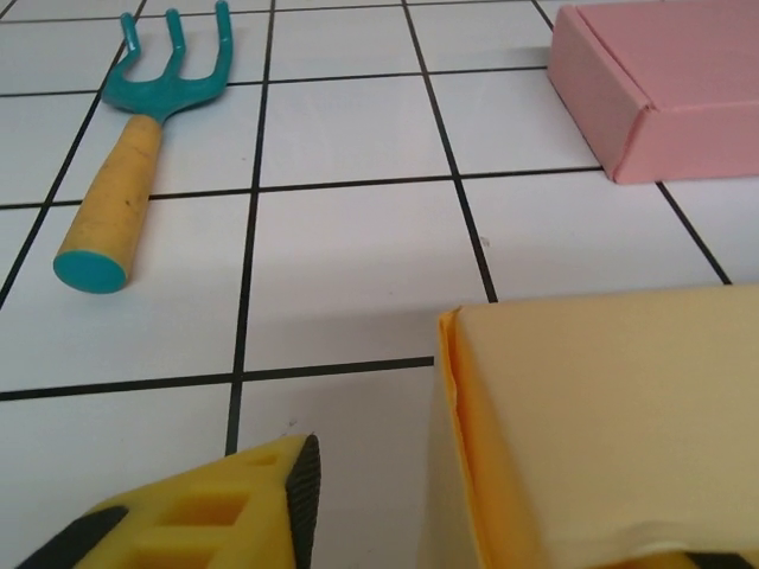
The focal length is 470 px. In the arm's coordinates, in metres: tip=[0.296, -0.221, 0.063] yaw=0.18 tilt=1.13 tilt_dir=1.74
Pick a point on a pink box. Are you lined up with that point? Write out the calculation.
Pink box: at (655, 80)
Going straight down, the gripper lands at: (378, 522)
Error right in the picture: about 0.125 m
Error up in the picture: about 0.175 m
Picture right, in the arm's axes = (cos(yaw), sin(yaw)) = (cos(0.18), sin(0.18)) = (0.984, 0.179)
Picture up, in the arm's axes = (-sin(yaw), cos(yaw)) = (-0.179, 0.984)
Move = error right * picture right + error up * picture up = 0.125 * (0.984, 0.179) + 0.175 * (-0.179, 0.984) = (0.092, 0.195) m
Target = tip + move = (0.296, -0.221) + (0.092, 0.195) = (0.388, -0.026) m
Length of the move = sqrt(0.092^2 + 0.195^2) = 0.216 m
Lined up (within 0.02 m)? 0.216 >= 0.02, so no
